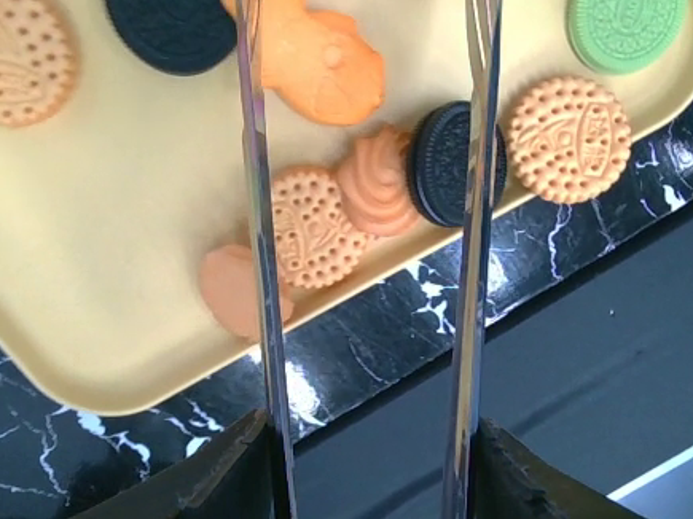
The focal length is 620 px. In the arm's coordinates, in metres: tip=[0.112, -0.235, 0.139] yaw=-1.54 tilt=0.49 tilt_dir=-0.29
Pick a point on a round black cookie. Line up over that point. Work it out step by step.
Round black cookie: pixel (164, 10)
Going straight down, the gripper lands at: (329, 284)
Offset right in the image ~ -0.054 m
Offset up in the image ~ 0.099 m
Image right, in the arm's axes = (cos(yaw), sin(yaw)) = (cos(-1.54), sin(-1.54)) = (0.031, -1.000)
Image up, in the arm's axes = (-sin(yaw), cos(yaw)) = (1.000, 0.031)
Move = offset right * image right + offset up * image up = -0.054 * (0.031, -1.000) + 0.099 * (1.000, 0.031) = (0.097, 0.057) m
New position = tip + move = (0.112, -0.235) + (0.097, 0.057) = (0.209, -0.178) m
Distance to move = sqrt(0.097**2 + 0.057**2) = 0.113 m
Lined up before the move (within 0.02 m)? 0.113 >= 0.02, so no
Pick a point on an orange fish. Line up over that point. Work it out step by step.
Orange fish: pixel (321, 66)
Going straight down, the gripper lands at: (329, 284)
Offset right in the image ~ -0.002 m
Offset up in the image ~ 0.082 m
Image right, in the arm's axes = (cos(yaw), sin(yaw)) = (cos(-1.54), sin(-1.54)) = (0.031, -1.000)
Image up, in the arm's axes = (-sin(yaw), cos(yaw)) = (1.000, 0.031)
Move = offset right * image right + offset up * image up = -0.002 * (0.031, -1.000) + 0.082 * (1.000, 0.031) = (0.082, 0.005) m
New position = tip + move = (0.112, -0.235) + (0.082, 0.005) = (0.194, -0.230) m
Distance to move = sqrt(0.082**2 + 0.005**2) = 0.082 m
Lined up before the move (within 0.02 m)? 0.082 >= 0.02, so no
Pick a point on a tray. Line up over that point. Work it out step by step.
Tray: pixel (69, 228)
Going straight down, the gripper lands at: (329, 284)
Offset right in the image ~ -0.100 m
Offset up in the image ~ 0.023 m
Image right, in the arm's axes = (cos(yaw), sin(yaw)) = (cos(-1.54), sin(-1.54)) = (0.031, -1.000)
Image up, in the arm's axes = (-sin(yaw), cos(yaw)) = (1.000, 0.031)
Move = offset right * image right + offset up * image up = -0.100 * (0.031, -1.000) + 0.023 * (1.000, 0.031) = (0.020, 0.101) m
New position = tip + move = (0.112, -0.235) + (0.020, 0.101) = (0.132, -0.134) m
Distance to move = sqrt(0.020**2 + 0.101**2) = 0.103 m
Lined up before the move (within 0.02 m)? 0.103 >= 0.02, so no
